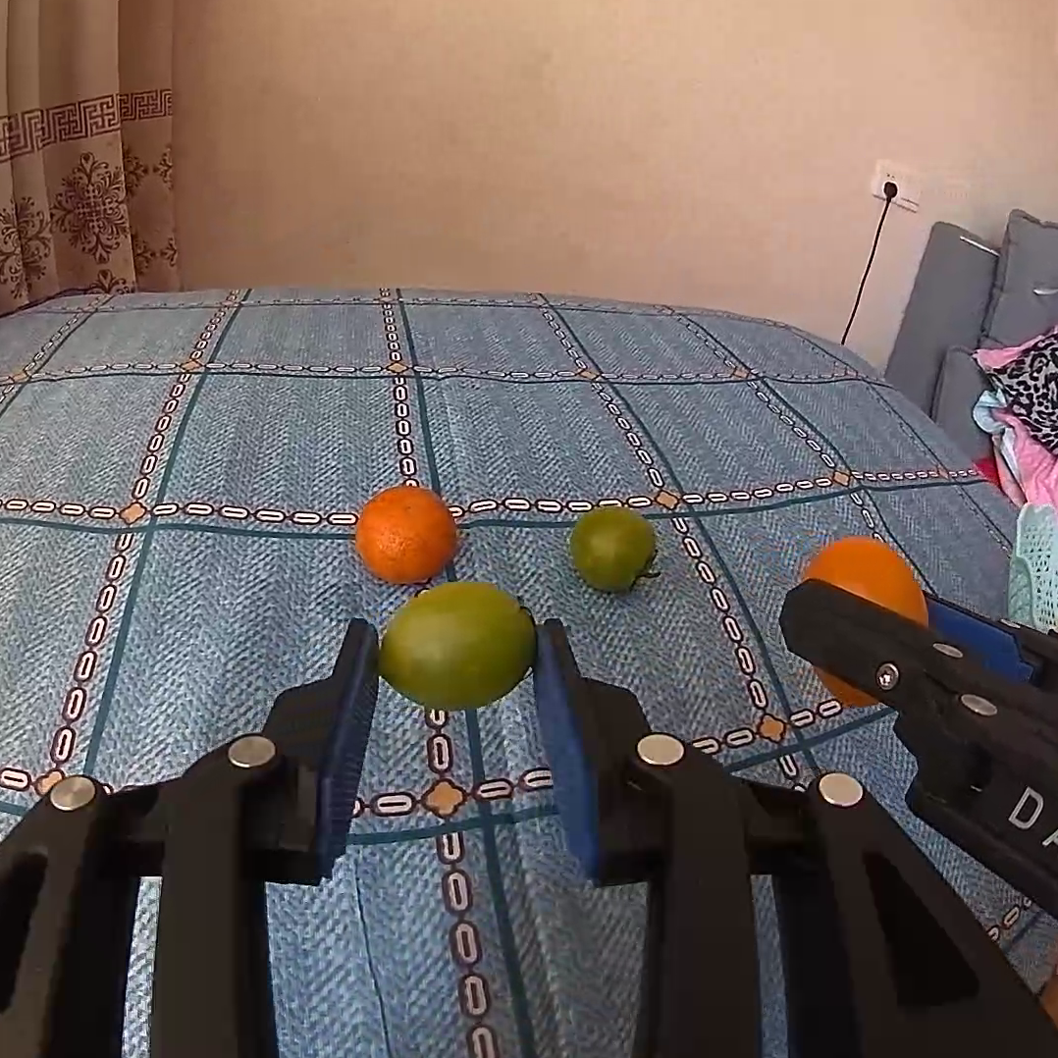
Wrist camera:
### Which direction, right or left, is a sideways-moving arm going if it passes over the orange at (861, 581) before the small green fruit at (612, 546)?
left

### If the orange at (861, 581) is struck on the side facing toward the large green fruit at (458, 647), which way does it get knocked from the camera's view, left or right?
right

